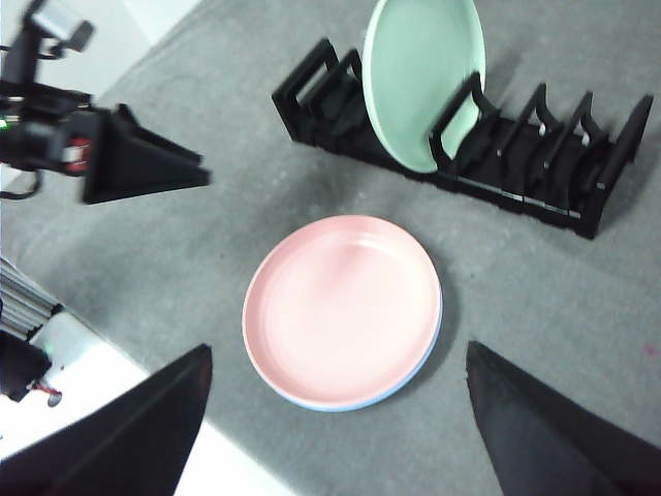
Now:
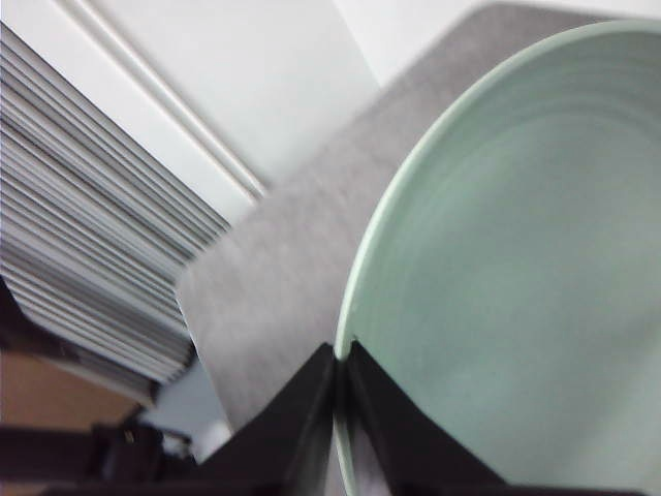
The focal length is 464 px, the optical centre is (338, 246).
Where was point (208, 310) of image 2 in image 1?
[19, 230]
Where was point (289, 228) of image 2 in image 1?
hidden
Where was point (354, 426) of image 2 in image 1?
on the gripper
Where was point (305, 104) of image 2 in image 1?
[92, 85]
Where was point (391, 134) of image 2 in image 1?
[190, 58]
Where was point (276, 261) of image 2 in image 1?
hidden
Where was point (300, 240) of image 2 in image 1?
hidden
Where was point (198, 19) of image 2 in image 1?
out of view
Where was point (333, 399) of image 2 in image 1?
on the gripper
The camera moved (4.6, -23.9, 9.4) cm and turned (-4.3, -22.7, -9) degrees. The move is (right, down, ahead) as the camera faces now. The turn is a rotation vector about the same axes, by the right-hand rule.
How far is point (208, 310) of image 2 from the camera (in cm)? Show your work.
Match in image 1: (19, 230)
Lens distortion: small
Corrected for the turn = (19, 230) rotated by (4.3, 22.7, 9) degrees = (247, 171)
Parallax in y = 171 - 310 = -139 px
Pixels from centre = 171 - 246 = -75 px
Depth = (focal length · move down - pixels from centre · move ahead) / parallax = (464 · (-23.9) - (-75) · 9.4) / (-139) = (-11089.6 - (-705)) / (-139) = -10384.6 / (-139) = 74.7 cm
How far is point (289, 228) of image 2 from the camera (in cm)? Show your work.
Match in image 1: hidden, so can't triangulate
Depth by eye ≈ 76.1 cm
